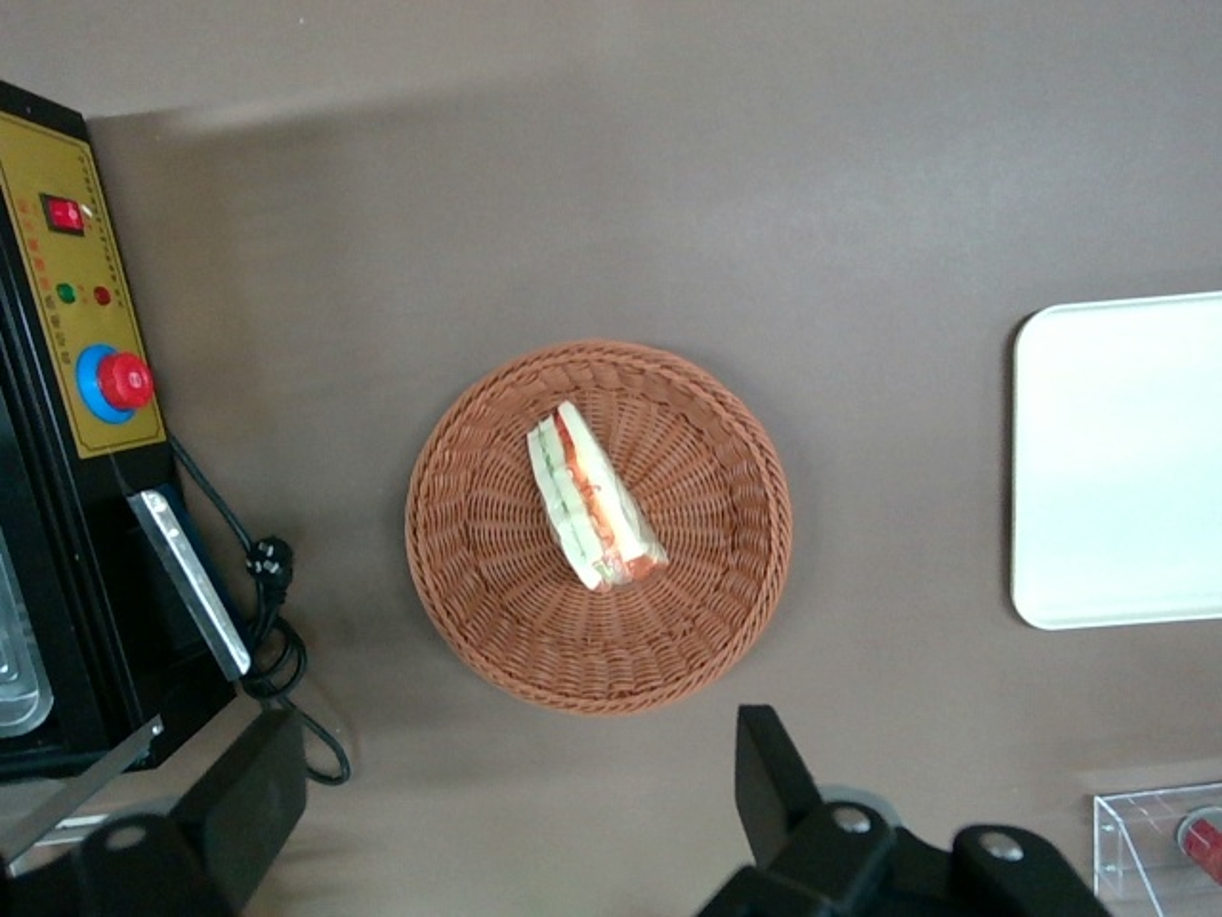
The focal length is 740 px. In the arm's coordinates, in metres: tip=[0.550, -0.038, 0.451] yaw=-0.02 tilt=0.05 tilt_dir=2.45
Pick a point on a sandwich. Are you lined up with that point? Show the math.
Sandwich: at (592, 503)
Going straight down, the gripper lands at: (620, 462)
Gap right in the picture ≈ -0.017 m
Gap up in the picture ≈ -0.018 m
Picture right, in the arm's axes = (cos(yaw), sin(yaw)) = (cos(-0.02), sin(-0.02)) = (1.000, -0.020)
Picture up, in the arm's axes = (-sin(yaw), cos(yaw)) = (0.020, 1.000)
Move = gap right * picture right + gap up * picture up = -0.017 * (1.000, -0.020) + (-0.018) * (0.020, 1.000) = (-0.017, -0.018) m
New position = tip + move = (0.550, -0.038) + (-0.017, -0.018) = (0.533, -0.056) m
Length of the move = sqrt((-0.017)^2 + (-0.018)^2) = 0.025 m
Lined up (within 0.02 m)? 0.025 >= 0.02, so no
